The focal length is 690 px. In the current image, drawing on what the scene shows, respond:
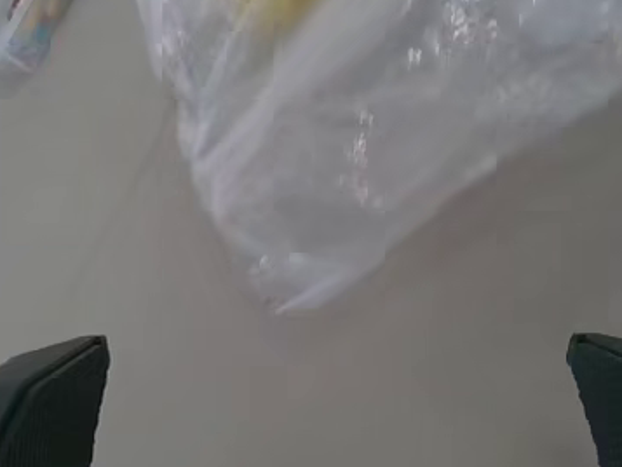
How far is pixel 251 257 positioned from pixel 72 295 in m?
0.114

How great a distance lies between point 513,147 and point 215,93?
4.85 inches

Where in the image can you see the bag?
(450, 67)

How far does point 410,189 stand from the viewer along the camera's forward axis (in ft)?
0.531

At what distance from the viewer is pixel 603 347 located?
3.76 inches

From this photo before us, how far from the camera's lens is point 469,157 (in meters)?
0.153

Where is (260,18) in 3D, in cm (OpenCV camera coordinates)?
(-1.7, -7.2, 23.9)

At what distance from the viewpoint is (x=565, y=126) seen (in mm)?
142

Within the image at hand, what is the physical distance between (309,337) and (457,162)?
54 millimetres

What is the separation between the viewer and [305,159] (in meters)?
0.191

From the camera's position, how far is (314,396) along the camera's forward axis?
0.532 ft

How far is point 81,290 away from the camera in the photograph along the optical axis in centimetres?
26.9

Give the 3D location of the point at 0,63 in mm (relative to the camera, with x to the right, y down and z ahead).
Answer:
(-192, -105, 425)

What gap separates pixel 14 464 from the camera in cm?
6.5
